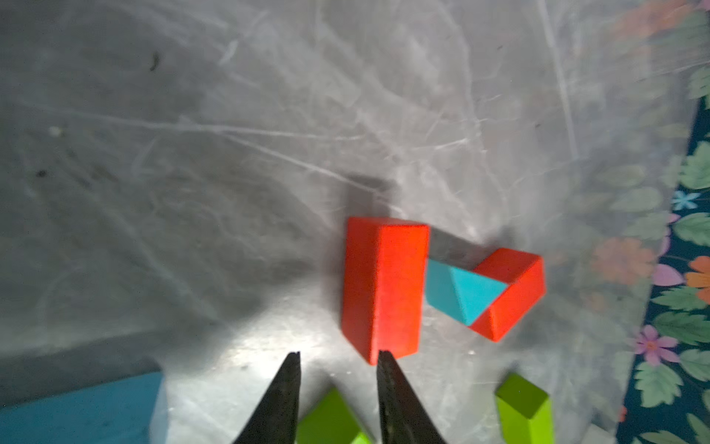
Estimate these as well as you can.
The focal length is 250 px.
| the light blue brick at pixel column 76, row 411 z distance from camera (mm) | 77 |
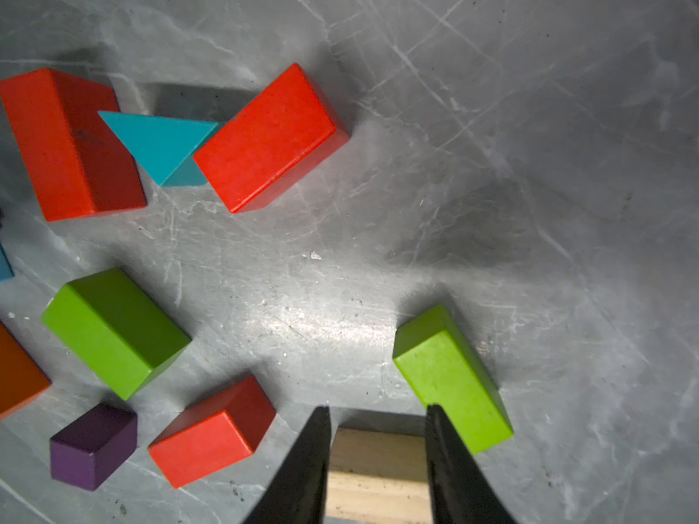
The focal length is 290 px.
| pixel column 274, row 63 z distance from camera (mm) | 144 |
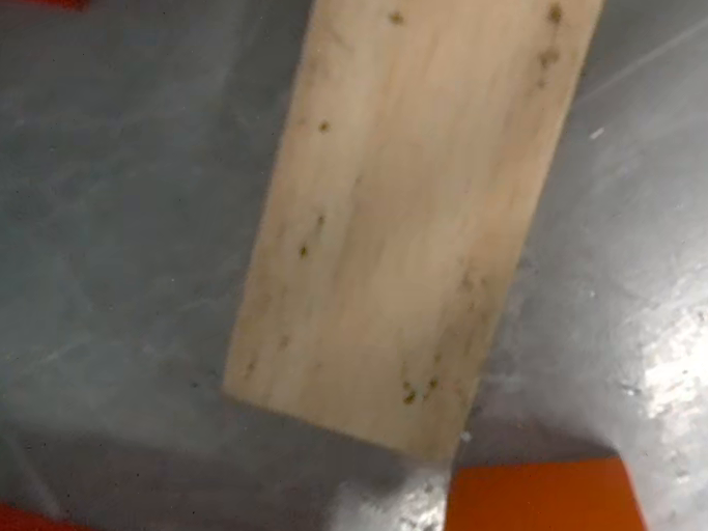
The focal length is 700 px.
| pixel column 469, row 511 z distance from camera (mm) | 99 |
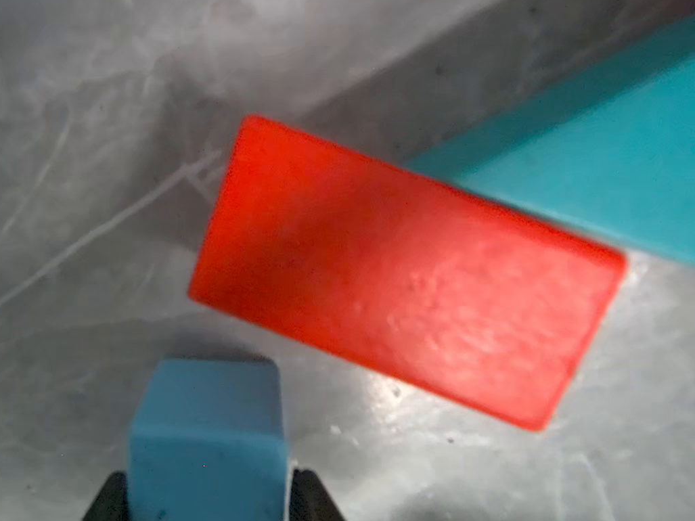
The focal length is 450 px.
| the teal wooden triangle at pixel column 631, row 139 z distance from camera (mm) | 76 |
